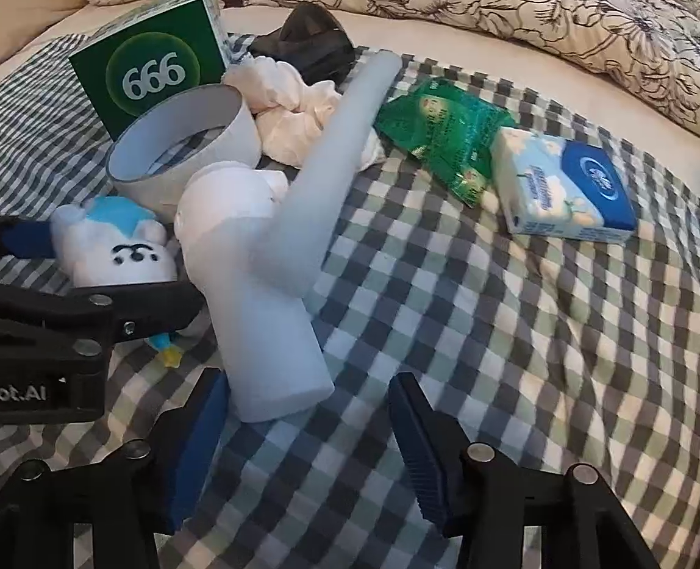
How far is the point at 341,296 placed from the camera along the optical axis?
15.0 centimetres

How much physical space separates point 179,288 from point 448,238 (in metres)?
0.113

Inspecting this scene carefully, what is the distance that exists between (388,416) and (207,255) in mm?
83

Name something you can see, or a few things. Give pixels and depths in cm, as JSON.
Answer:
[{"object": "white bottle", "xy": [249, 286], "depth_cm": 11.8}]

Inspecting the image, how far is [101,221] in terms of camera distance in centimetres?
11.9

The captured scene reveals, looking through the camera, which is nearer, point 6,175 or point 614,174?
point 614,174

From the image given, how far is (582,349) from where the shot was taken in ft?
0.440

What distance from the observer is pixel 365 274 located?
0.510 feet

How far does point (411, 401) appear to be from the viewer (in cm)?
9.8

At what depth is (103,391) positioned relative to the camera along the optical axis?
0.075 metres

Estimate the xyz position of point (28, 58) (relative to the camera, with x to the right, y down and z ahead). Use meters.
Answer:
(-0.450, -0.331, 0.316)

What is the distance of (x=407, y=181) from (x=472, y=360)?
0.093 meters

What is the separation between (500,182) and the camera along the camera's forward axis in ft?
0.540

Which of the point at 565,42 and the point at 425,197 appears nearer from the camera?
the point at 425,197

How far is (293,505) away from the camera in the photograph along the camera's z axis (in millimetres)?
108

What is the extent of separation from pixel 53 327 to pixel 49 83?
414 mm

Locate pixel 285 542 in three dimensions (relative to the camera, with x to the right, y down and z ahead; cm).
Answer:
(-1.9, 8.5, 10.2)

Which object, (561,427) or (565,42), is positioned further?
(565,42)
